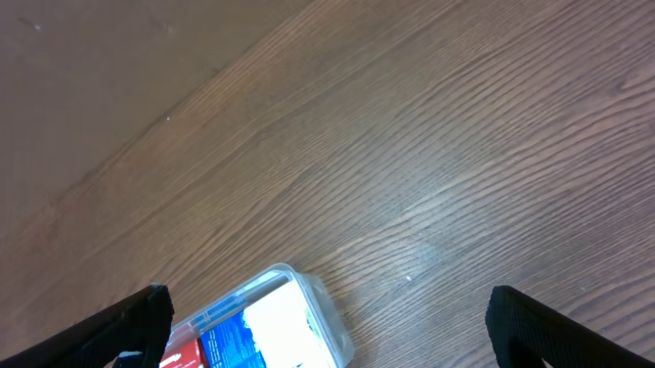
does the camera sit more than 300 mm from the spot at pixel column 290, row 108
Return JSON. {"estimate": true}
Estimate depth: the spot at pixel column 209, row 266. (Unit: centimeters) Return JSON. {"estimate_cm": 49.3}
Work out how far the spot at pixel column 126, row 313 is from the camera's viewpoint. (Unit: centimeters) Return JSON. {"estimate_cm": 7.6}
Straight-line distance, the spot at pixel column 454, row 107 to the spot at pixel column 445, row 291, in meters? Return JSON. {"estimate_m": 0.222}
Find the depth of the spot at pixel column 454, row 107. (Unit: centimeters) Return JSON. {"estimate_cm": 41.3}
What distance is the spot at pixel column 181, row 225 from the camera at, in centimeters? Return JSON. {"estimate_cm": 52.9}
